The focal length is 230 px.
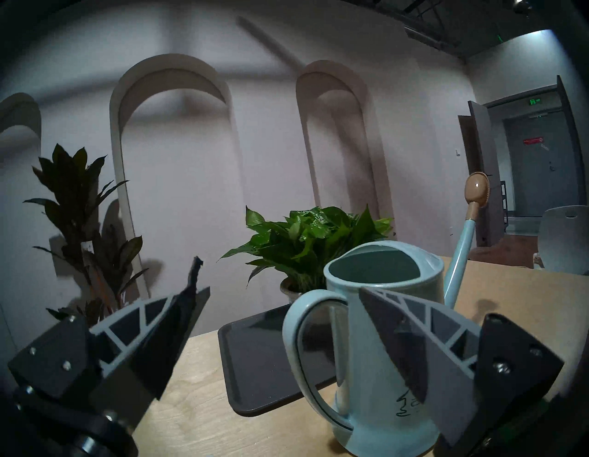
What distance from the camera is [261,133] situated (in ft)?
5.255

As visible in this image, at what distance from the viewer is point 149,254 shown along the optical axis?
4.924 ft

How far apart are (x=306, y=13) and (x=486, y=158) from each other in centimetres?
329.6

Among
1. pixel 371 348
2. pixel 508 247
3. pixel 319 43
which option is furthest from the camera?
pixel 508 247

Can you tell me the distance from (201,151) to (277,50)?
1.029 meters

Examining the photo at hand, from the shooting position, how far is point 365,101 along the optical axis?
2.118 meters

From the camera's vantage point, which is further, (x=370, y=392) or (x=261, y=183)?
(x=261, y=183)

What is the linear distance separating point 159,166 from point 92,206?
559 mm

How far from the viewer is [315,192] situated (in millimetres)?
2015

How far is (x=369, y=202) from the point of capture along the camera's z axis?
7.355ft

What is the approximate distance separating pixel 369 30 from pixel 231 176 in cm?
219.2

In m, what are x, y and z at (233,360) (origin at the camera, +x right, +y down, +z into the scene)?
(-0.120, 0.264, 0.426)

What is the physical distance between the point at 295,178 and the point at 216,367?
146.3 centimetres

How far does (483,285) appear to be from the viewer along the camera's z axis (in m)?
0.541

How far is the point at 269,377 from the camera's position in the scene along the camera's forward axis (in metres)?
0.367

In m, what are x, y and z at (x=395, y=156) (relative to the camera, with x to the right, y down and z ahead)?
(1.011, -0.723, 2.136)

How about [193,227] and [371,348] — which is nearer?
[371,348]

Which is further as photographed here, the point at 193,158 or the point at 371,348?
the point at 193,158

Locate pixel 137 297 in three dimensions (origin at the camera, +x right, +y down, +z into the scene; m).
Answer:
(-1.019, 0.443, 1.336)

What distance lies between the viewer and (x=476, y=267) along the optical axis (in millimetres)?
661

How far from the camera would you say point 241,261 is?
68.51 inches

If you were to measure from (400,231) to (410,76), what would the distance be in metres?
1.816

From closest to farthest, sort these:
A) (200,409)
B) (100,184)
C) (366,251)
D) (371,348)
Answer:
(371,348) < (366,251) < (200,409) < (100,184)
